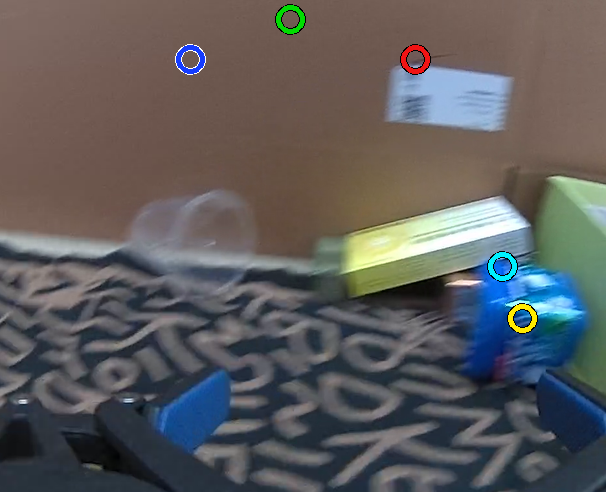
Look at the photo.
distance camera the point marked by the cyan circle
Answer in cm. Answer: roughly 26.3 cm
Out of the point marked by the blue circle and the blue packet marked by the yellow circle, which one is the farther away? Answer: the point marked by the blue circle
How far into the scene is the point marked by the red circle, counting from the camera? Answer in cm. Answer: roughly 29.6 cm
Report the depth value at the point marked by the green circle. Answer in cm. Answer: roughly 28.8 cm
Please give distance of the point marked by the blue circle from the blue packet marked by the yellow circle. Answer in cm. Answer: roughly 26.2 cm
